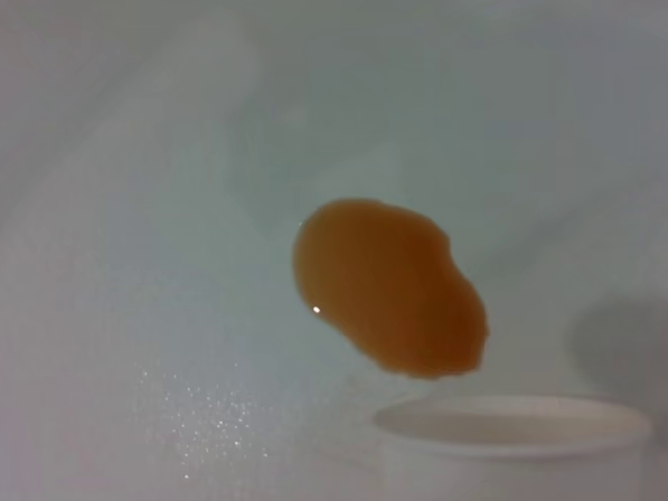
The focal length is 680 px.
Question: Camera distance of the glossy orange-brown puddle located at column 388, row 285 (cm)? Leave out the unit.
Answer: 24.3

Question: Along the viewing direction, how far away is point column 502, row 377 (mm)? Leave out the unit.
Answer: 237

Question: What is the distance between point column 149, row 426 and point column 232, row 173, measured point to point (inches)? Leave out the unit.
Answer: 3.8

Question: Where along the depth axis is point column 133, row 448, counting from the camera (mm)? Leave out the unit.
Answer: 241

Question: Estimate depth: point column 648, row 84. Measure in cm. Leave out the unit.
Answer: 25.2

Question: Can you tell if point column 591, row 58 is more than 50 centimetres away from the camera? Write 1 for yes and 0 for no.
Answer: 0

